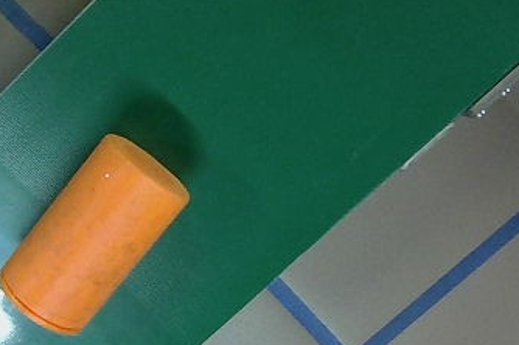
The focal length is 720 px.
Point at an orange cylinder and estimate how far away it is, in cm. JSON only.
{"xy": [120, 201], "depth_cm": 30.8}
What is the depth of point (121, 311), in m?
0.35
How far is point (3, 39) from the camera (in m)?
0.38
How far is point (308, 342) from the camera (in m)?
0.43
